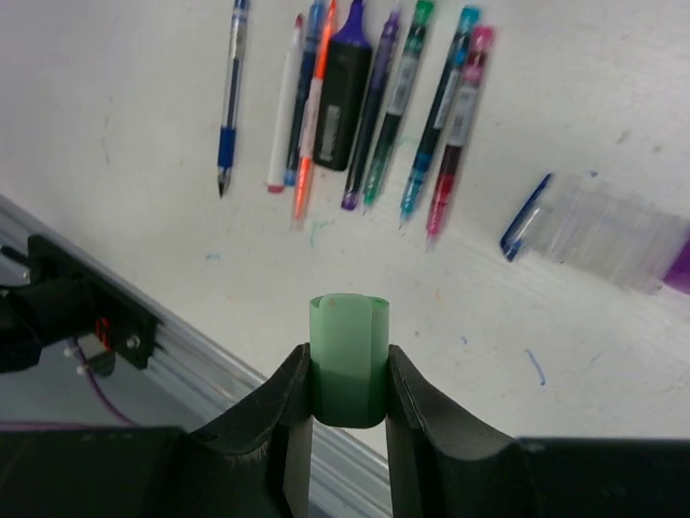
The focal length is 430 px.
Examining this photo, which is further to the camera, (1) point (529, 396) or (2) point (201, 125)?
(2) point (201, 125)

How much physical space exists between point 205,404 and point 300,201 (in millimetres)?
244

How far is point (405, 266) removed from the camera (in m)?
0.278

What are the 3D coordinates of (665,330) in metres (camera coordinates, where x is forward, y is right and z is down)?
(0.217, 0.162, 0.034)

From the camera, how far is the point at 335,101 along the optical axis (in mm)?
253

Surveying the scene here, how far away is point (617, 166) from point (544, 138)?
3.7cm

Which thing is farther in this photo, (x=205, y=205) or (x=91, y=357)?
(x=91, y=357)

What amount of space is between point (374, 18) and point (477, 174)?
107mm

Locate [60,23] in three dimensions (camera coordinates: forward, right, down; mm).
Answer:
(369, -258, -214)

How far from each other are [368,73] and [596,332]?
197mm

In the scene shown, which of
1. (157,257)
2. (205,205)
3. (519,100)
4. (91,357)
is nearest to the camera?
(519,100)

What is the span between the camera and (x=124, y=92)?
0.356m

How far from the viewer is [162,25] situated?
1.038 ft

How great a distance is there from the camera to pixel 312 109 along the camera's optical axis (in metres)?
0.268

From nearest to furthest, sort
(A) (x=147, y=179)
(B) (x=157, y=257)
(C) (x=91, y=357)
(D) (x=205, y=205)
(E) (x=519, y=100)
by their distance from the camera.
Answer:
(E) (x=519, y=100), (D) (x=205, y=205), (A) (x=147, y=179), (B) (x=157, y=257), (C) (x=91, y=357)

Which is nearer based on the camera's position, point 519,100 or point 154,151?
point 519,100

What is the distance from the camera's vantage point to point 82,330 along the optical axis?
43.1cm

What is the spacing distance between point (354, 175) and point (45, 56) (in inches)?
13.48

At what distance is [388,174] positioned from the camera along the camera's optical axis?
265 millimetres

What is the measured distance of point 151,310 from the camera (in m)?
0.420

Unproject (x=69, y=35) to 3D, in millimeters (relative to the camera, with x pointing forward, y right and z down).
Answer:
(369, -250, -203)

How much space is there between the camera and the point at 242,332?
0.372 metres

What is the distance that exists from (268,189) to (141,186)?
0.149 m
